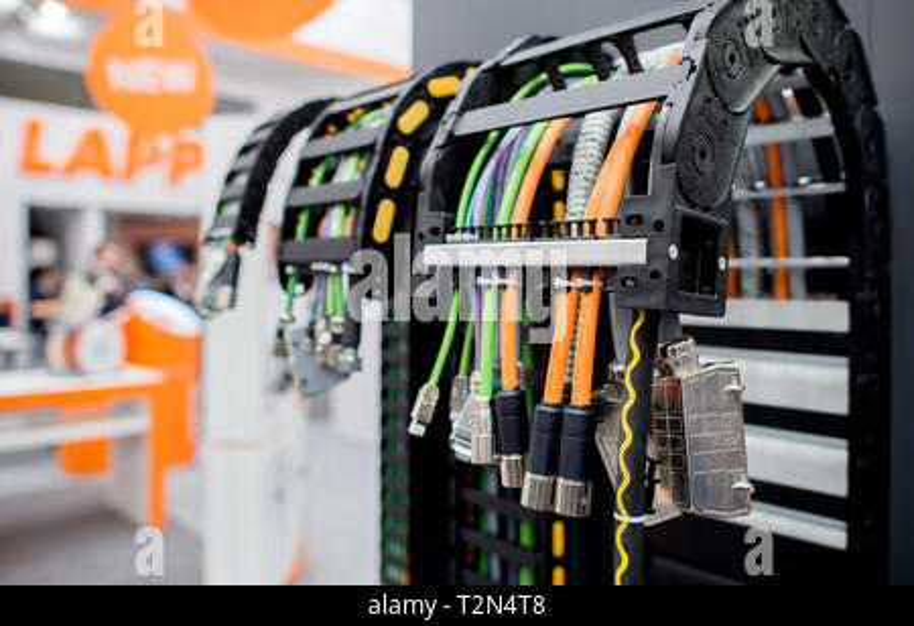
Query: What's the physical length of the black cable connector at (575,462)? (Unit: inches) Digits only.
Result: 3.0
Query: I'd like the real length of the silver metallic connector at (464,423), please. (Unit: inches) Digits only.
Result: 2.7
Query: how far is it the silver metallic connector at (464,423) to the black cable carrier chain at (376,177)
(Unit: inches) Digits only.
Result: 9.8
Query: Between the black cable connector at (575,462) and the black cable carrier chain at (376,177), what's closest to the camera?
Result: black cable connector
